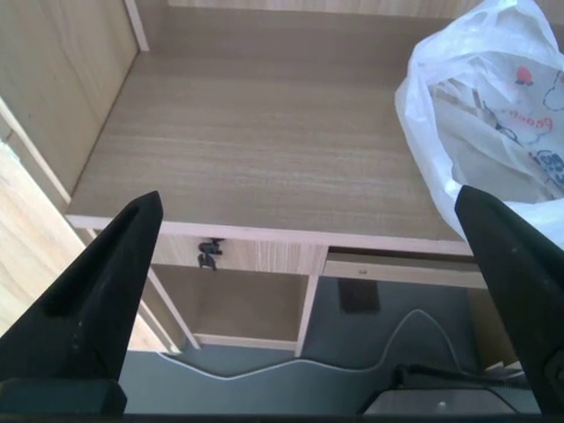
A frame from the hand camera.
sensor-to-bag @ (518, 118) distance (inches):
20.8
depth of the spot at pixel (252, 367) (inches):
38.2
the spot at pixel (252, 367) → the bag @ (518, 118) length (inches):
30.8
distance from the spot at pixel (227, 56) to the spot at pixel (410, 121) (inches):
12.4
